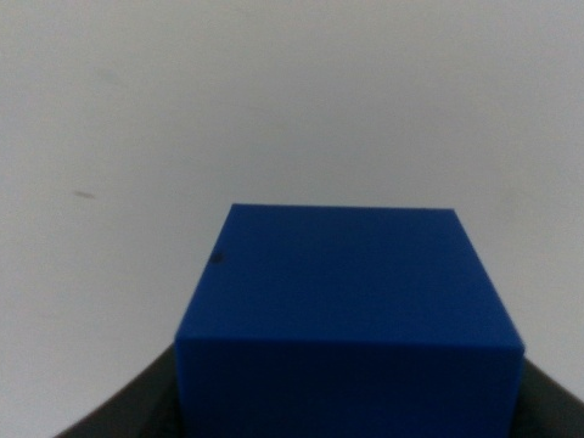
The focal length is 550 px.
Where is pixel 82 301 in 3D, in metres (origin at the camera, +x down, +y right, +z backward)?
(0.043, -0.110, -0.292)

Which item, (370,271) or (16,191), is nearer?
(370,271)

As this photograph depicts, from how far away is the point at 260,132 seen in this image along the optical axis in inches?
11.00

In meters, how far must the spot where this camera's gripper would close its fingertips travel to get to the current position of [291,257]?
0.03

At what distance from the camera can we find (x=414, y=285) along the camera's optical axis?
0.12 metres

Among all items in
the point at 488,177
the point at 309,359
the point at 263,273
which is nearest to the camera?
the point at 309,359

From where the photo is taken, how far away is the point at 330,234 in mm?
145

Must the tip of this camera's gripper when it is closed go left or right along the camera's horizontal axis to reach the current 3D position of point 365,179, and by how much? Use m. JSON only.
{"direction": "right", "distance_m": 0.029}

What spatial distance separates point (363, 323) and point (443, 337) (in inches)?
0.56

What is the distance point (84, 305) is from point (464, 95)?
0.22m

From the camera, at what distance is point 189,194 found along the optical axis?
284 mm

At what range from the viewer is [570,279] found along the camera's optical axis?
283 millimetres

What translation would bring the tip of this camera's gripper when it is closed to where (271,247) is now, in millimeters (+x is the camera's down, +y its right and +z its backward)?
(-26, -14, -12)

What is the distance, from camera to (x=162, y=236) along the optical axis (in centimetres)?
28.7

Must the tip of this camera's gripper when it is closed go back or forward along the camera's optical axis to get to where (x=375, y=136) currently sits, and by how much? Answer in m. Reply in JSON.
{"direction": "forward", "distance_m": 0.159}

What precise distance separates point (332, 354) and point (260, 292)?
0.069ft

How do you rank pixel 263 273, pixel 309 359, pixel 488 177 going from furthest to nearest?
pixel 488 177, pixel 263 273, pixel 309 359

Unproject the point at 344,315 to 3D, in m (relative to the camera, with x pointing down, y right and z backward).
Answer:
(0.018, 0.010, -0.102)

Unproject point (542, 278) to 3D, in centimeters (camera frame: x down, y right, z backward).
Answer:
(3.0, 12.9, -28.3)

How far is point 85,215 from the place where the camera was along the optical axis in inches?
11.30

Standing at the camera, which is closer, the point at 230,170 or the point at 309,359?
the point at 309,359

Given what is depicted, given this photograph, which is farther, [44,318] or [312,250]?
[44,318]

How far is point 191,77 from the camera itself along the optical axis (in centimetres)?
27.7

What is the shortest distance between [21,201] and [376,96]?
0.622ft

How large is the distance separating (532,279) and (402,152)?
9.4 centimetres

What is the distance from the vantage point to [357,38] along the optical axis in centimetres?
27.2

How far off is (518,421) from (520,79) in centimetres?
22.4
